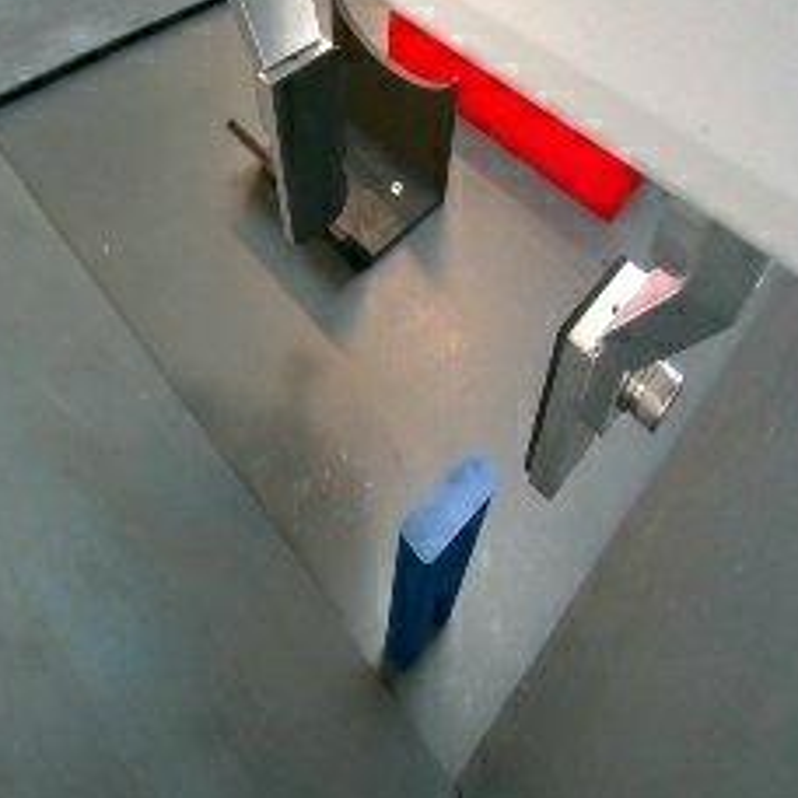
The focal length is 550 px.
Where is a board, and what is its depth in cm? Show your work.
Position in the image: (519, 124)
Endpoints: (390, 27), (624, 199)
Size in pixels = √((624 - 390)² + (199 - 27)²) = 290 px
Actual size ≈ 22.9 cm
Depth = focal length · actual size / size in pixels = 550 · 22.9 / 290 = 43.4 cm
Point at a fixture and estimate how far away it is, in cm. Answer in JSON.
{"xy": [365, 166], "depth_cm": 41.6}
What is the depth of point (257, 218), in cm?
39.5
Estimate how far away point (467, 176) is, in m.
0.429
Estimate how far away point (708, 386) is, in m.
0.354
